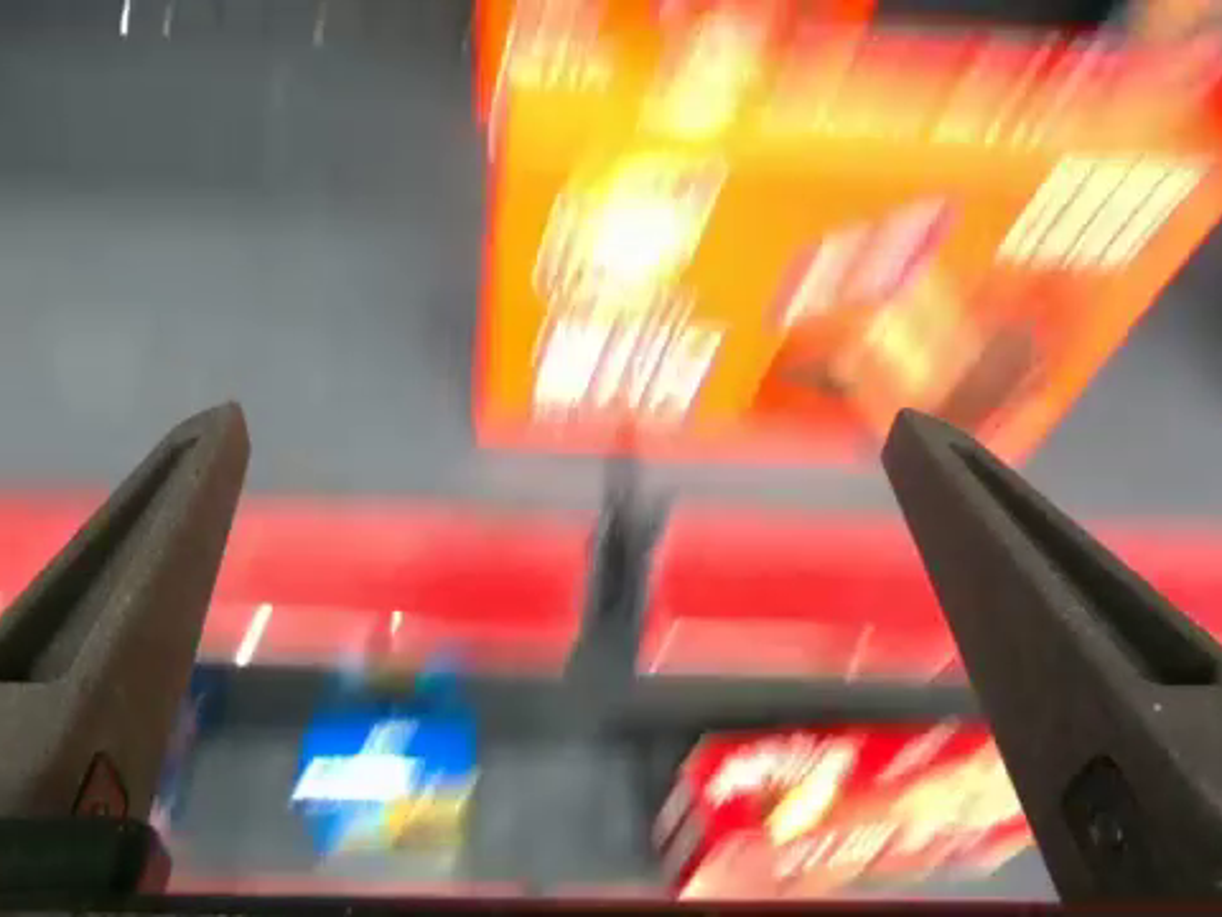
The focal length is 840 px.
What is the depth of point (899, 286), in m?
0.22
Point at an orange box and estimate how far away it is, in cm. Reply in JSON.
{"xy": [841, 220], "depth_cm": 20.3}
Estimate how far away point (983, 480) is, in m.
0.11
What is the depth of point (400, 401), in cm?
26.5
